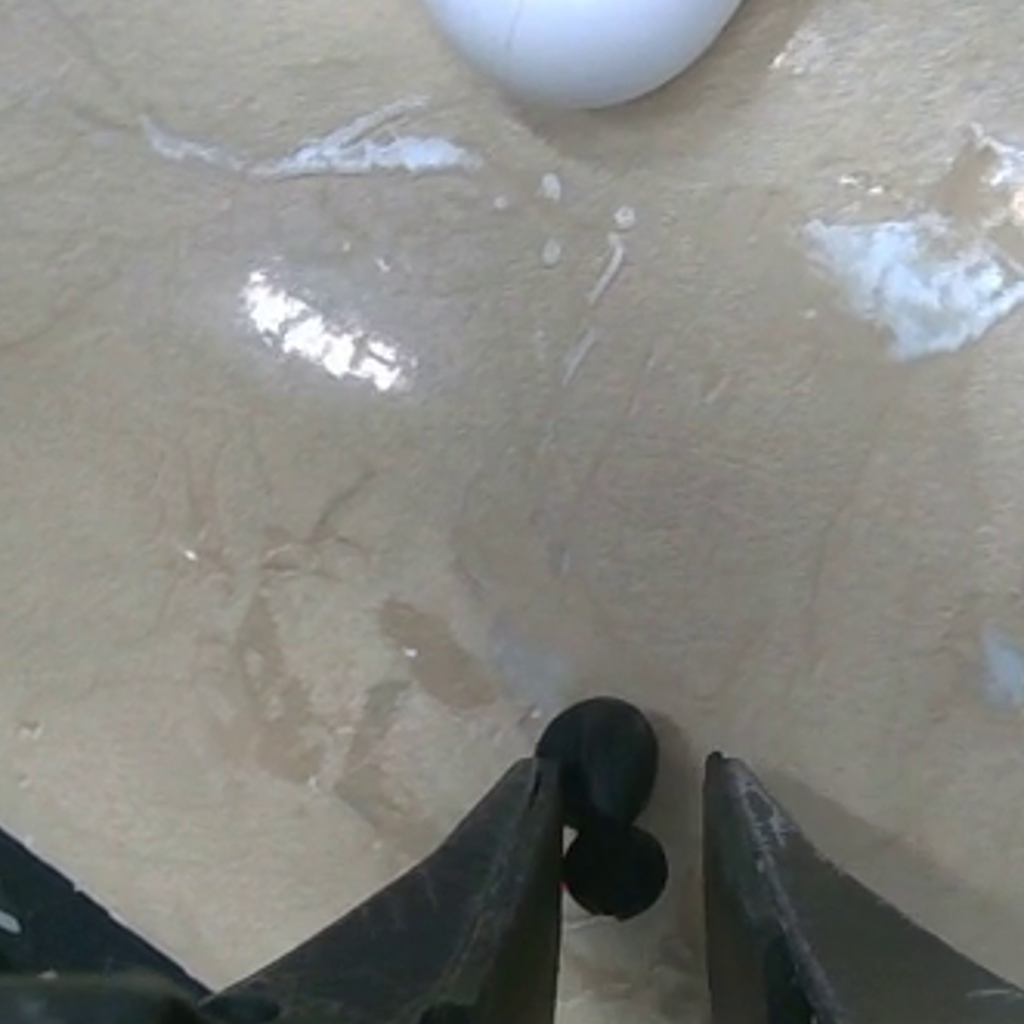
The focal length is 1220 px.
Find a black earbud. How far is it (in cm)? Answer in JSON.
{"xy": [601, 744], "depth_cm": 15.5}
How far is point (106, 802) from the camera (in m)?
0.182
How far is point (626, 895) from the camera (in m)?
0.157
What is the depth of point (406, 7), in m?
0.149
